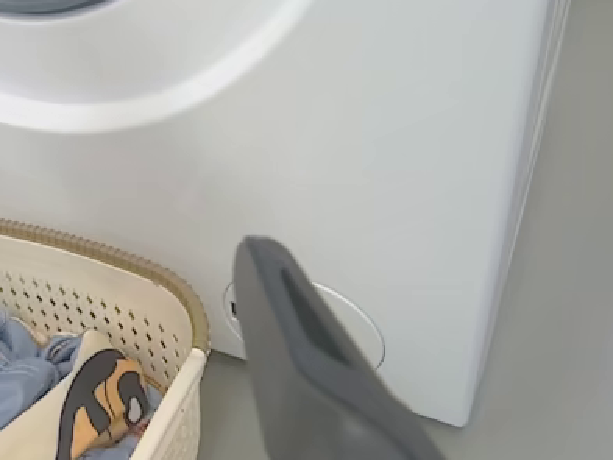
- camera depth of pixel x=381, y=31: 14.8 inches
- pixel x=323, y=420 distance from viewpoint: 3.3 inches
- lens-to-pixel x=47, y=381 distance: 19.9 inches
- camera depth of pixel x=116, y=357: 20.3 inches
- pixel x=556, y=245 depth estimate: 28.4 inches
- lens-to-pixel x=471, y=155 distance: 16.1 inches
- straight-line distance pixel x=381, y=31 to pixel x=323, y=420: 12.4 inches
